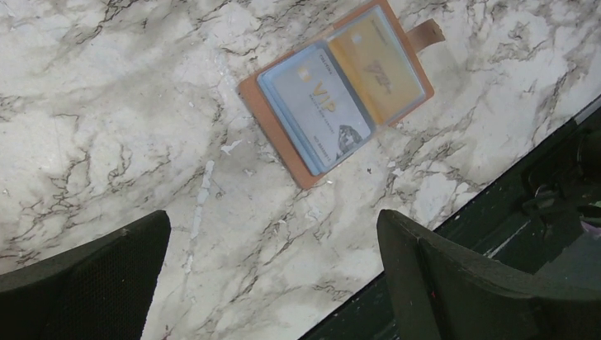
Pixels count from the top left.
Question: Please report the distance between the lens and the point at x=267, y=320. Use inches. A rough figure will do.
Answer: 12 inches.

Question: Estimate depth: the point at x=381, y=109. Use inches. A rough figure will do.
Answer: 13 inches.

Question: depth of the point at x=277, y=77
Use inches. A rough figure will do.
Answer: 11 inches.

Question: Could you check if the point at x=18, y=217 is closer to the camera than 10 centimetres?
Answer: No.

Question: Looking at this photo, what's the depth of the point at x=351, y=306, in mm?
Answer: 333 millimetres.

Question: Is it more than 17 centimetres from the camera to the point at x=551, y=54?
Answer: Yes.

